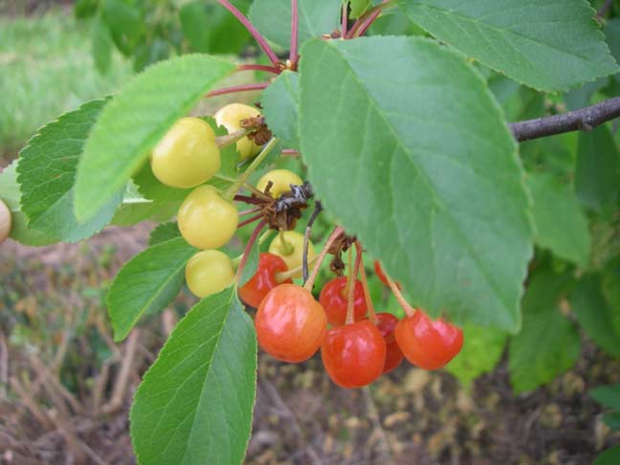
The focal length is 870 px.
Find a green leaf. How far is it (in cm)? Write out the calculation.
Position in the image: (420, 172)
Edges: (337, 40), (518, 327)
Size in pixels = √((518 - 337)² + (327 - 40)²) = 339 px
True size ≈ 7.0 cm
Distance from the camera = focal length × true size / size in pixels = 870 × 7.0 / 339 = 18.0 cm
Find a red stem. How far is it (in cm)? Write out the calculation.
Position in the image: (365, 286)
Edges: (356, 241), (373, 323)
Size in pixels = √((373 - 356)² + (323 - 241)²) = 84 px
True size ≈ 2.4 cm
Distance from the camera = focal length × true size / size in pixels = 870 × 2.4 / 84 = 24.9 cm
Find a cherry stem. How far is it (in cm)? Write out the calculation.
Position in the image: (308, 238)
Edges: (303, 280), (317, 200)
Size in pixels = √((317 - 303)² + (280 - 200)²) = 81 px
True size ≈ 2.2 cm
Distance from the camera = focal length × true size / size in pixels = 870 × 2.2 / 81 = 23.6 cm
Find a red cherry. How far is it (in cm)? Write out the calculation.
Position in the image: (290, 323)
Edges: (284, 284), (296, 362)
Size in pixels = √((296 - 284)² + (362 - 284)²) = 79 px
True size ≈ 2.0 cm
Distance from the camera = focal length × true size / size in pixels = 870 × 2.0 / 79 = 22.0 cm
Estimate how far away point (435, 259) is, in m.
0.176
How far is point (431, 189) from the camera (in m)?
0.178
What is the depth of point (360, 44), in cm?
19.6
